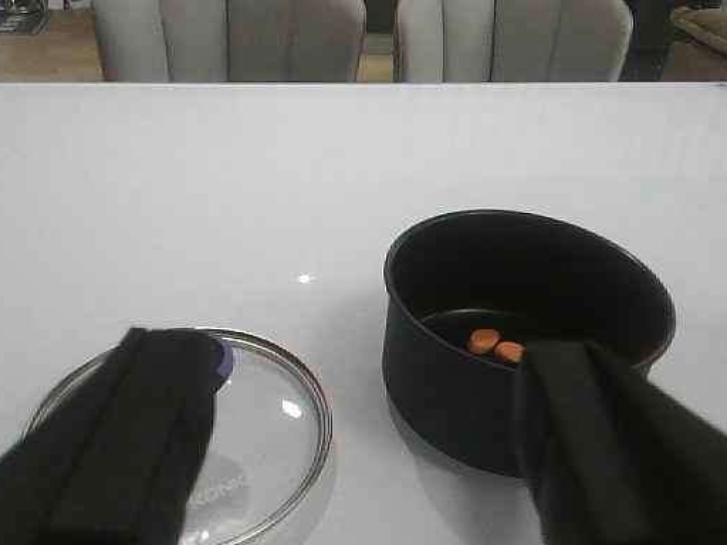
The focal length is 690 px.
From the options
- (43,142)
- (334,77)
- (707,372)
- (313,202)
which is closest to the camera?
(707,372)

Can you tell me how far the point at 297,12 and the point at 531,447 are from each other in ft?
4.200

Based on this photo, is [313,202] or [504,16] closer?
[313,202]

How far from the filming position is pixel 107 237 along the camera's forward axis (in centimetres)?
58.1

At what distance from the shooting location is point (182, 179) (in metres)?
0.675

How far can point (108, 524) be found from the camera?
7.7 cm

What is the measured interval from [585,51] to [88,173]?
1.032 metres

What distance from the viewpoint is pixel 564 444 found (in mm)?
90

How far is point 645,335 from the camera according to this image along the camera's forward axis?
0.415 meters

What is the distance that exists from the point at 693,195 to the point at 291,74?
820 mm

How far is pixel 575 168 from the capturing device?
760mm

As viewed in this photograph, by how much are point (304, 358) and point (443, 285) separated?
11.3 centimetres

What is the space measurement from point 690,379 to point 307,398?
0.264 metres

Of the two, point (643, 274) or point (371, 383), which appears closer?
point (643, 274)

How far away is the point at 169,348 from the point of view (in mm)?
107

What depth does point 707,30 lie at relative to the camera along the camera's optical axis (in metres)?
1.699

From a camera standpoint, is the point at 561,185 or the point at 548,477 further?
the point at 561,185

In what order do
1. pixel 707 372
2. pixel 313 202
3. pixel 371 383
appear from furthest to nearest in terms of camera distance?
pixel 313 202
pixel 707 372
pixel 371 383

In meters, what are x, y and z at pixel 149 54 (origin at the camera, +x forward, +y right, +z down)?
(1.225, -0.381, -0.389)

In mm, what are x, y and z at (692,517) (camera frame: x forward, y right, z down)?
(74, 34, 25)

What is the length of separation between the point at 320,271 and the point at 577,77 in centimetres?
100.7

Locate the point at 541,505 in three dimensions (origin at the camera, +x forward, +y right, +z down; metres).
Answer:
(0.099, 0.024, 0.032)

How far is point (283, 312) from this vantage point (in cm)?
51.4
